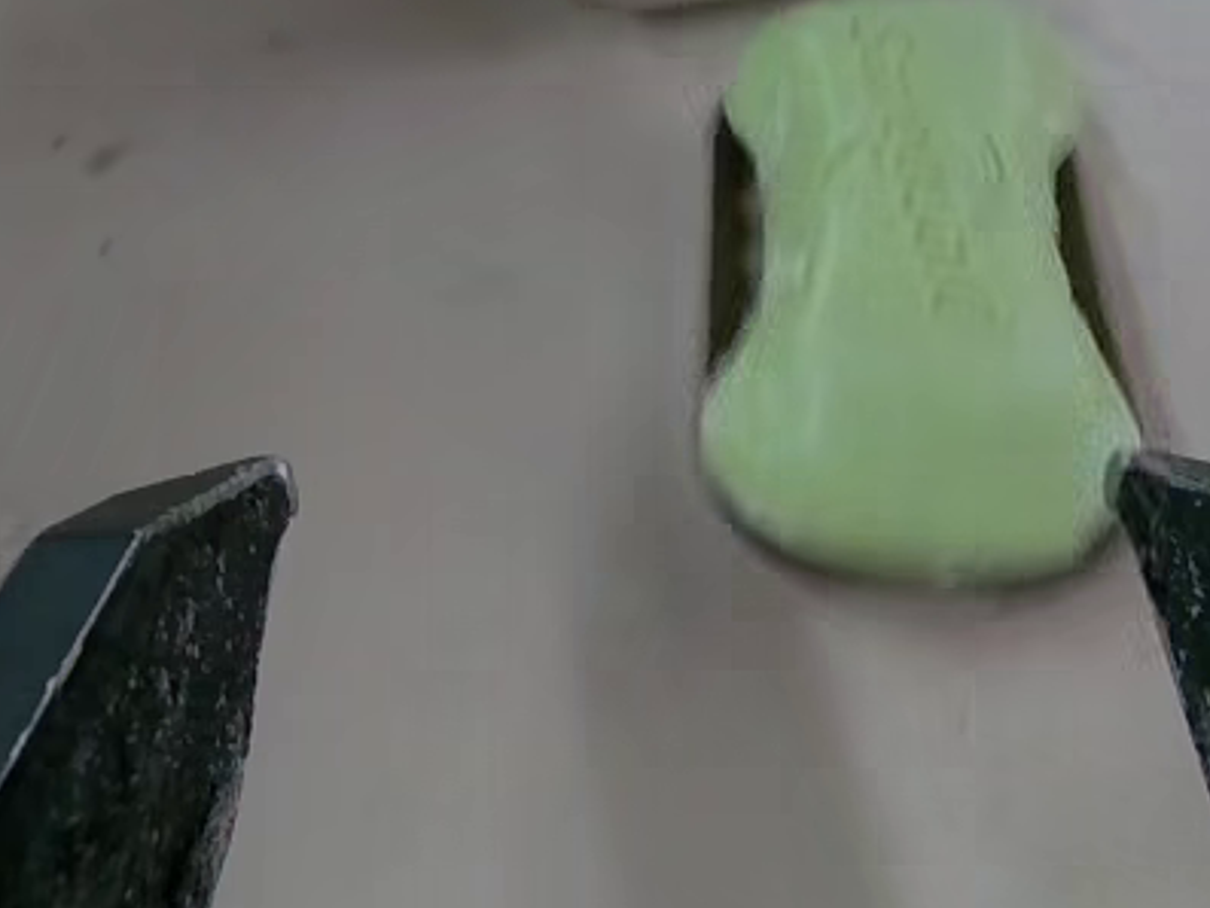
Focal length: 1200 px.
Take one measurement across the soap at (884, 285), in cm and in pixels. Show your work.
Physical span ≈ 5.8 cm
Endpoints: (712, 276), (1102, 298)
Span in the image = √((1102 − 712)² + (298 − 276)²) = 391 px
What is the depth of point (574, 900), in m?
0.130
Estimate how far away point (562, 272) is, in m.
0.185
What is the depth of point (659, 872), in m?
0.132
